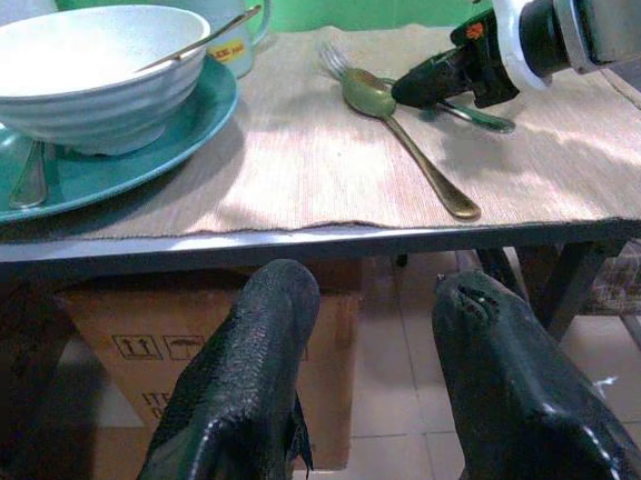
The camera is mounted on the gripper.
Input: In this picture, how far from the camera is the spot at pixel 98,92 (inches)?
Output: 9 inches
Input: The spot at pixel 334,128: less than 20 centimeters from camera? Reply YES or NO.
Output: NO
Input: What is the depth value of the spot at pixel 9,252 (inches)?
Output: 10 inches
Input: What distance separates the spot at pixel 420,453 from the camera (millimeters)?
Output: 805 millimeters
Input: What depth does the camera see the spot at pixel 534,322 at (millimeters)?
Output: 72 millimeters
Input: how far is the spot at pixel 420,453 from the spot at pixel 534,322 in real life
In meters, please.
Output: 0.84 meters
